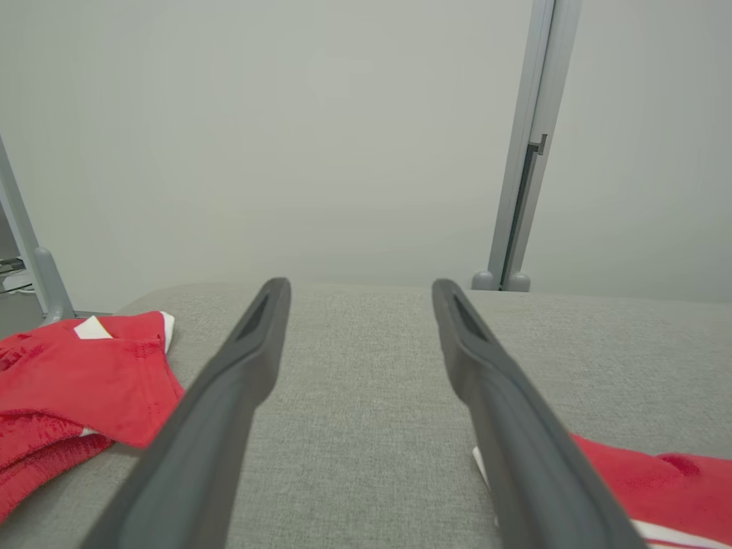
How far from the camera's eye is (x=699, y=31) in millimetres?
510

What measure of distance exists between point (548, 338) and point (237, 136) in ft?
1.976

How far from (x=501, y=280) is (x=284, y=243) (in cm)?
45.4

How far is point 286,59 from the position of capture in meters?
0.596

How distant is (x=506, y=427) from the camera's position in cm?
6.5

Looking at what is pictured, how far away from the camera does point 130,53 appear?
24.19 inches

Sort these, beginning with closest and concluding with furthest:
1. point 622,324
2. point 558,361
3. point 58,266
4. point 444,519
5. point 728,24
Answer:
1. point 444,519
2. point 558,361
3. point 622,324
4. point 728,24
5. point 58,266

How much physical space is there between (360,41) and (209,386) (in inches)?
25.05

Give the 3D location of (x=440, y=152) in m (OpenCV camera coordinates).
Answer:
(0.130, -0.215, 0.641)

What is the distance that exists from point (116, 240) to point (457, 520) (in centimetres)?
87.0

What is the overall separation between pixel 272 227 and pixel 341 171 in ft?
0.612

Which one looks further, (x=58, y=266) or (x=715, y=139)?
(x=58, y=266)

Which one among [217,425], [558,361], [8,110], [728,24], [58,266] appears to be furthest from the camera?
[58,266]

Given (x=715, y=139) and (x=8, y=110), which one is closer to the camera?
(x=715, y=139)

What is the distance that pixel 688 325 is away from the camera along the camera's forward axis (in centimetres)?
36.4

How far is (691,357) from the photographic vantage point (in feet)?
1.028

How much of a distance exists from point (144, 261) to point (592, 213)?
0.922m

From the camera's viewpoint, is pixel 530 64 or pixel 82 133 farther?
pixel 82 133

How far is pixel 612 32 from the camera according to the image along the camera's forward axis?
0.527 metres

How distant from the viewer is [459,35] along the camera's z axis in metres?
0.553

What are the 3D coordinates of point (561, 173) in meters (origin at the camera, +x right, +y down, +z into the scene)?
(0.343, -0.178, 0.635)

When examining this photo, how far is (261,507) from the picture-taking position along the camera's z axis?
0.210m

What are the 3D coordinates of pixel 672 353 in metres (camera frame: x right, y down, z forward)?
(0.272, 0.071, 0.319)
